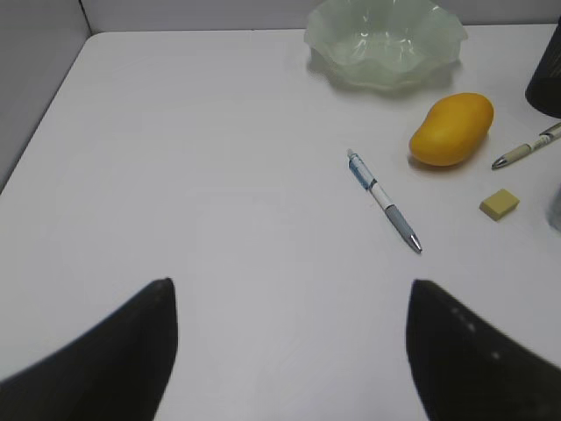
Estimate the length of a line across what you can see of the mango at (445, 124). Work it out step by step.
Actual size: about 6.5 cm
Edge pixels: (428, 113), (478, 146)
Apparent size = sqrt((478 - 428)^2 + (146 - 113)^2) = 60 px
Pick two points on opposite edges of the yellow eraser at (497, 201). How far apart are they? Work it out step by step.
Actual size: about 2.3 cm
Edge pixels: (492, 195), (506, 213)
Apparent size = sqrt((506 - 492)^2 + (213 - 195)^2) = 23 px
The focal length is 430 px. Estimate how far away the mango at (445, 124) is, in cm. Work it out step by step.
Depth = focal length * actual size / apparent size = 430 * 6.5 / 60 = 46.6 cm
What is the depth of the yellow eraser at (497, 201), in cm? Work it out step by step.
Depth = focal length * actual size / apparent size = 430 * 2.3 / 23 = 43.0 cm
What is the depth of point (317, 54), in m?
0.644
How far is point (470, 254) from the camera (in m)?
0.409
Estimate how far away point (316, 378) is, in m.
0.336
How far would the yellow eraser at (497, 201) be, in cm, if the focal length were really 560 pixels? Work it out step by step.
Depth = focal length * actual size / apparent size = 560 * 2.3 / 23 = 56.0 cm
